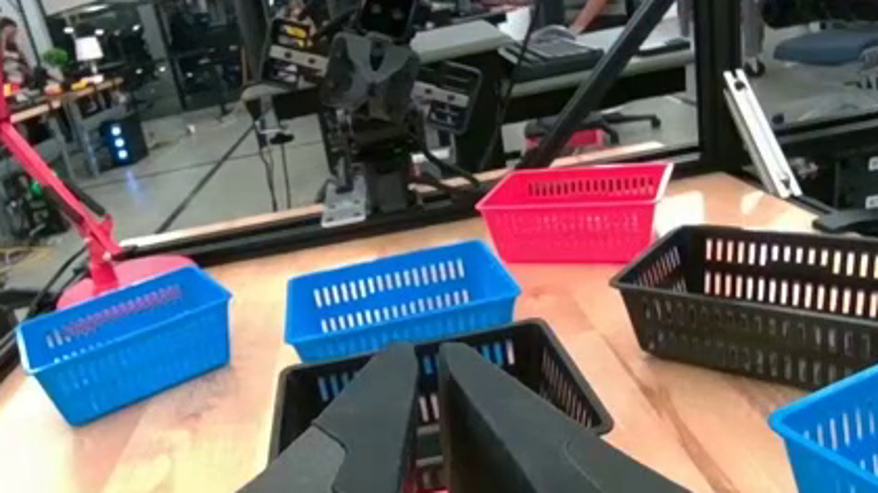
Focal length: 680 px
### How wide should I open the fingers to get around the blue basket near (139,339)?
13.7 cm

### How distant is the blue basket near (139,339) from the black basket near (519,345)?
27.0 cm

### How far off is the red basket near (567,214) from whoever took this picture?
56.7 cm

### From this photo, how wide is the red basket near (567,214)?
13.6 cm

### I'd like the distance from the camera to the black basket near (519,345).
38.7 cm

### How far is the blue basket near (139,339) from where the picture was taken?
48.8 cm

